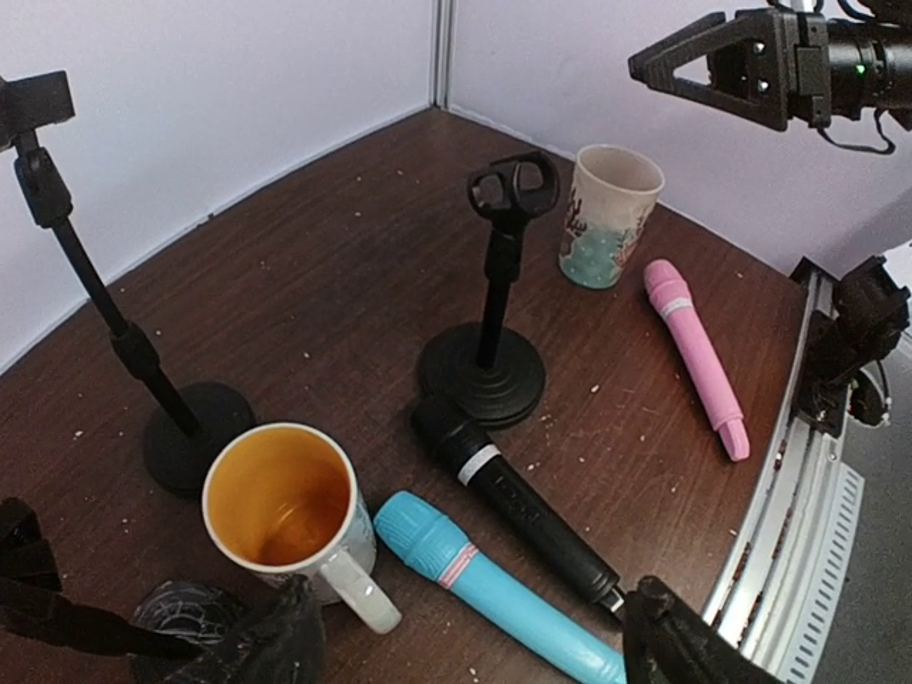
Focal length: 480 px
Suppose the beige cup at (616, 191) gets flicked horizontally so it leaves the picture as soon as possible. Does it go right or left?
right
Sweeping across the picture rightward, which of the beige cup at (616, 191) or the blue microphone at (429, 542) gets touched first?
the blue microphone
